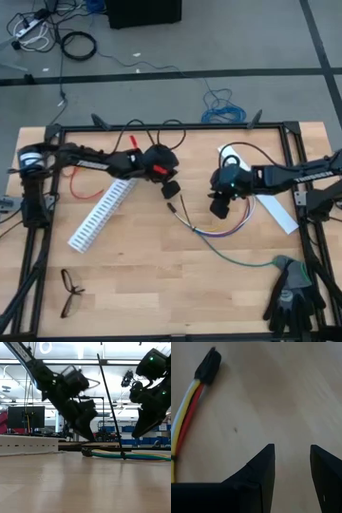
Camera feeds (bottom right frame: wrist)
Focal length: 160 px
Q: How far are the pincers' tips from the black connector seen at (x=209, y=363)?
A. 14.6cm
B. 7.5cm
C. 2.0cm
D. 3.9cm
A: A. 14.6cm
